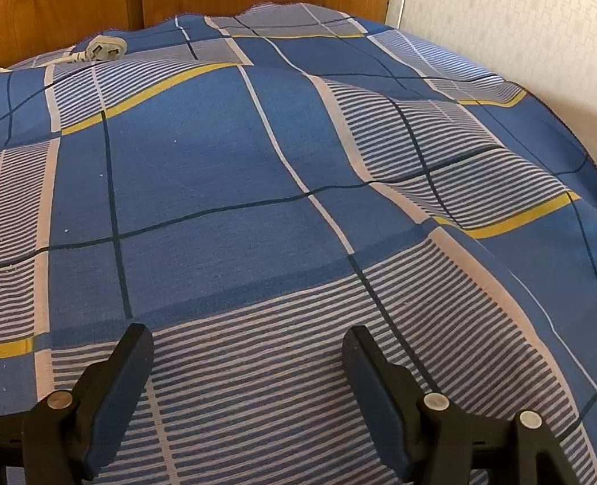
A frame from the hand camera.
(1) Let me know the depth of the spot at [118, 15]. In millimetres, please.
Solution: 315 millimetres
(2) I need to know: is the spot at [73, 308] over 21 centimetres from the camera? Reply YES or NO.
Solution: NO
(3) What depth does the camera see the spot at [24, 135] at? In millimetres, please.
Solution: 182 millimetres
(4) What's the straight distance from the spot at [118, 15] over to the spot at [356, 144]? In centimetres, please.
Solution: 34.3 centimetres
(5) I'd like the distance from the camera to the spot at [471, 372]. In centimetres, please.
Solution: 11.0 centimetres
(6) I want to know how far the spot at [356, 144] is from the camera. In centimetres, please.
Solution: 19.5 centimetres
